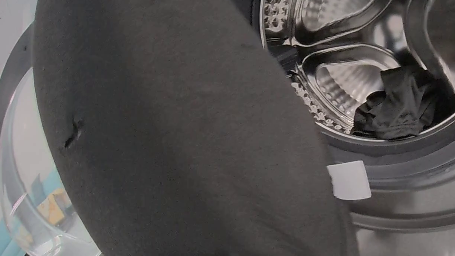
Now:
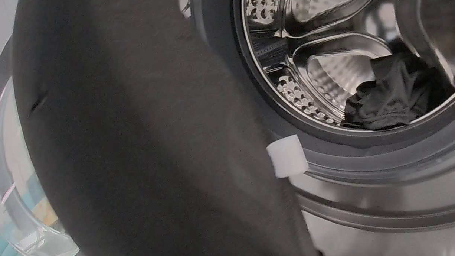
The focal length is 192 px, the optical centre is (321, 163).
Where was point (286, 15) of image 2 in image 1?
[296, 24]
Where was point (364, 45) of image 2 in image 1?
[372, 55]
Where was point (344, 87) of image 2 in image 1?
[350, 94]
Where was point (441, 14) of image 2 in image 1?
[446, 27]
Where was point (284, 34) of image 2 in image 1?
[294, 42]
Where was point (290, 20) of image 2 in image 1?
[299, 29]
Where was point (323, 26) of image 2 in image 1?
[332, 36]
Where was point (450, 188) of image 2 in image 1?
out of view
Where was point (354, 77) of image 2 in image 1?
[361, 85]
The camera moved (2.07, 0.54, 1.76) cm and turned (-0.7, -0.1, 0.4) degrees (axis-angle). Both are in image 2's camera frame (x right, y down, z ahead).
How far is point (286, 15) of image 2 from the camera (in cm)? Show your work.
In image 1: (296, 24)
Lens distortion: too large to triangulate
Depth by eye ≈ 40.8 cm
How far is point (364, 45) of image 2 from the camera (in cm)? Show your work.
In image 1: (372, 55)
Lens distortion: too large to triangulate
Depth by eye ≈ 35.9 cm
